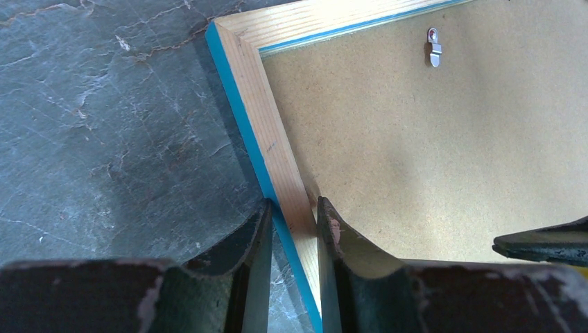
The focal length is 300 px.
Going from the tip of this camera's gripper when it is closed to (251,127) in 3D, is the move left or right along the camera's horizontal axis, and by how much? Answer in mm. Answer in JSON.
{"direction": "left", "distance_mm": 18}

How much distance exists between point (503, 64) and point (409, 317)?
23.3cm

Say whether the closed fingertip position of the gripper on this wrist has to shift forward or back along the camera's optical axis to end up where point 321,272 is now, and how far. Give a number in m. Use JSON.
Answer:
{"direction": "back", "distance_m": 0.027}

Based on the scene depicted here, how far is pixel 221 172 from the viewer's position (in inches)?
5.60

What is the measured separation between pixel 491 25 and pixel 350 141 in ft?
0.454

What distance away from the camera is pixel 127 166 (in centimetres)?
12.5

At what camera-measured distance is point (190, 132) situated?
13.5 cm

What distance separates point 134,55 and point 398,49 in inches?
5.28

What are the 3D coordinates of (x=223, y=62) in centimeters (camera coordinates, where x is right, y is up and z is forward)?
(-3.1, 4.4, 12.5)

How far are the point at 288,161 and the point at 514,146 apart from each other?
0.184 metres

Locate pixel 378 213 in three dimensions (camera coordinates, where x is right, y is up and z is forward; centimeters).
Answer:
(4.6, -2.6, 17.1)

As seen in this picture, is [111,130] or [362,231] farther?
[362,231]

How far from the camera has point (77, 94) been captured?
0.381 ft

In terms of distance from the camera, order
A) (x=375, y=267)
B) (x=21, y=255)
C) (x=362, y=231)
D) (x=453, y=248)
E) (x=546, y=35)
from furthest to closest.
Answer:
1. (x=546, y=35)
2. (x=453, y=248)
3. (x=362, y=231)
4. (x=21, y=255)
5. (x=375, y=267)

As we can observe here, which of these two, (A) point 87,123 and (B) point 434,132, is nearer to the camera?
(A) point 87,123

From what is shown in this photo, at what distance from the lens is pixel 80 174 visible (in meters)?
0.118

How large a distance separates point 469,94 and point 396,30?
2.76 inches

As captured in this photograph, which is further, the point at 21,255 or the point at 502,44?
the point at 502,44

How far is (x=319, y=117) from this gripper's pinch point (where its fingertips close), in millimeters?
45

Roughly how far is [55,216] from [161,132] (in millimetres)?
51

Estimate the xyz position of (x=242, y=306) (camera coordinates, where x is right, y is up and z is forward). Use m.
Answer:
(-0.011, -0.028, 0.061)

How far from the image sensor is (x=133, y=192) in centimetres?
12.7

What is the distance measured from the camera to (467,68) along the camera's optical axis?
193 mm

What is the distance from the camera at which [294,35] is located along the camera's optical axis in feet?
0.434

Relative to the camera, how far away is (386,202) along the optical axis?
0.173m

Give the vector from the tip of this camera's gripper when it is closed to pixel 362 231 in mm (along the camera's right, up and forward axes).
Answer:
(38, -17, 18)

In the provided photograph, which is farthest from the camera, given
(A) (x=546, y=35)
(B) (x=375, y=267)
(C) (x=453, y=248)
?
(A) (x=546, y=35)
